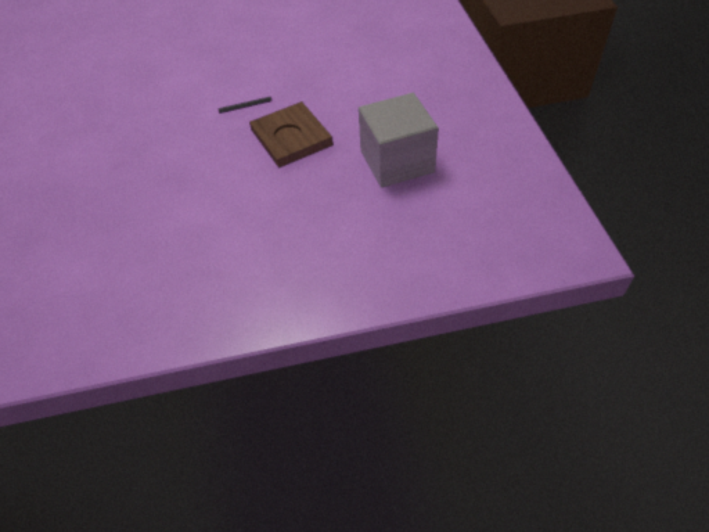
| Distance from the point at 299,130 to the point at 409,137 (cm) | 12.7 |
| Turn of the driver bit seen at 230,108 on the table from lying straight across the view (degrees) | 17 |
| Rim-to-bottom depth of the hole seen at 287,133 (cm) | 0.4 |
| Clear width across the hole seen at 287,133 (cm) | 2.6 |
